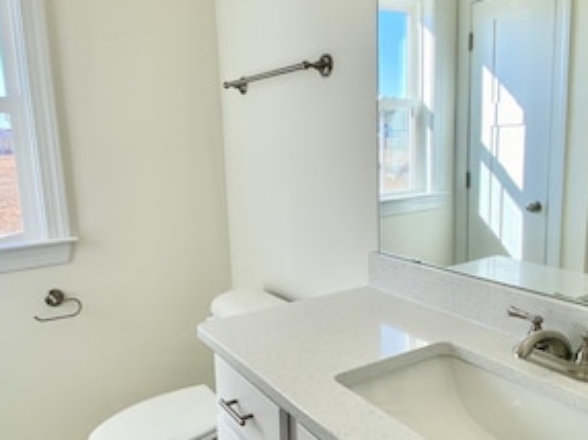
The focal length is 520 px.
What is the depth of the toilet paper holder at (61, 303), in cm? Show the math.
Edge pixels: (35, 314), (80, 314)
Real size ≈ 17.5 cm
Size in pixels = 80 - 35 = 45 px
Depth = focal length × real size / size in pixels = 520 × 17.5 / 45 = 202.2 cm
